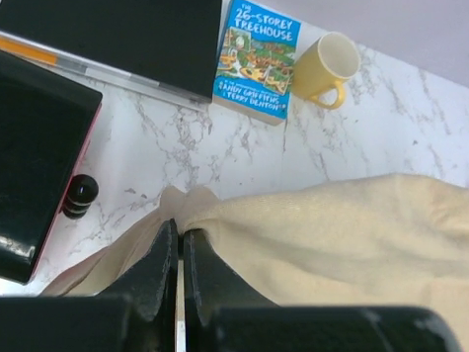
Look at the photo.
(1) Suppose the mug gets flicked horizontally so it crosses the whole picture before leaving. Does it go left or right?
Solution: left
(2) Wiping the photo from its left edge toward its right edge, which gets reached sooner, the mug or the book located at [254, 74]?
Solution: the book
